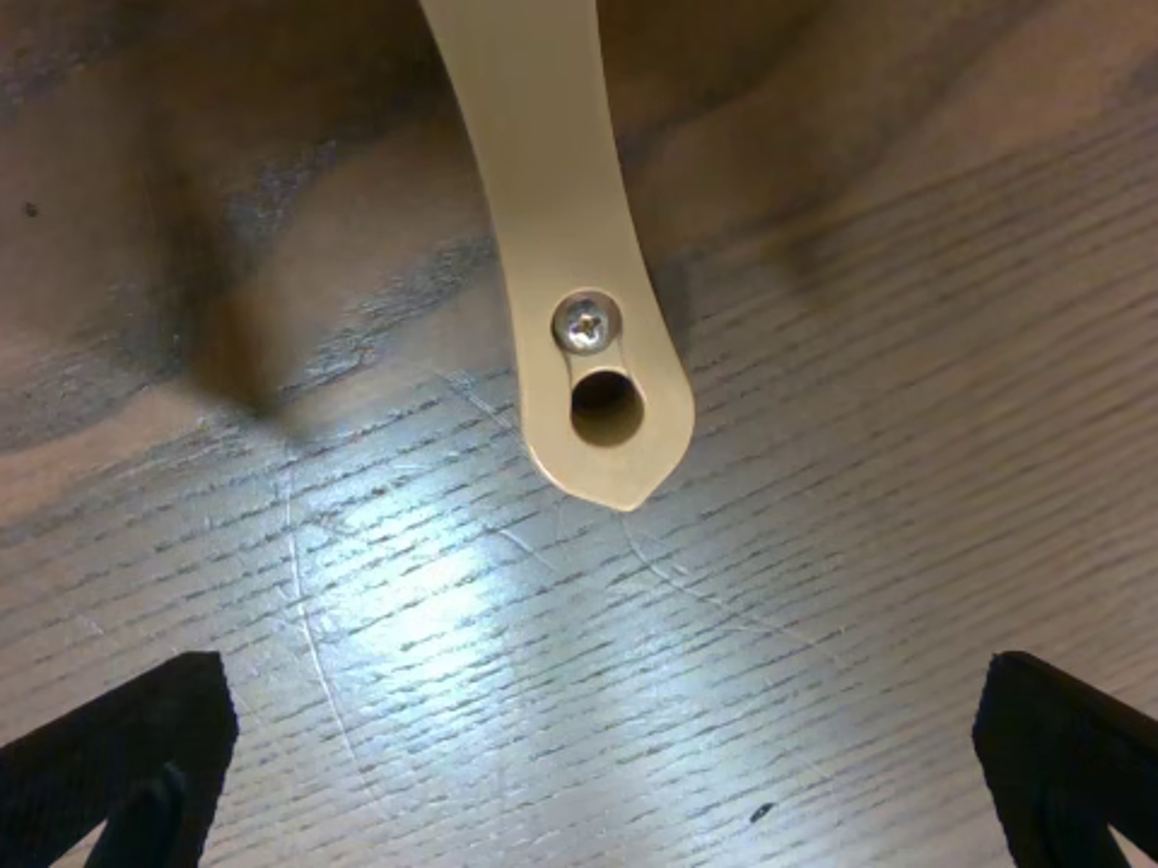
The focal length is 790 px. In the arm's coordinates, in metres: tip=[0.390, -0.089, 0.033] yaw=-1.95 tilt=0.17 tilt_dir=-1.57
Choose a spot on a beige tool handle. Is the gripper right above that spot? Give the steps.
Beige tool handle: pixel (609, 413)
Where the gripper would land: (558, 541)
Gap right in the picture ≈ 0.006 m
Gap up in the picture ≈ 0.028 m
Picture right, in the arm's axes = (cos(yaw), sin(yaw)) = (cos(-1.95), sin(-1.95)) = (-0.370, -0.929)
Picture up, in the arm's axes = (-sin(yaw), cos(yaw)) = (0.929, -0.370)
Move = gap right · picture right + gap up · picture up = 0.006 · (-0.370, -0.929) + 0.028 · (0.929, -0.370) = (0.024, -0.016) m
Goal = tip + move = (0.390, -0.089) + (0.024, -0.016) = (0.414, -0.105) m
Length of the move = √(0.024² + (-0.016)²) = 0.029 m
Lined up (within 0.02 m)? 0.029 ≥ 0.02, so no
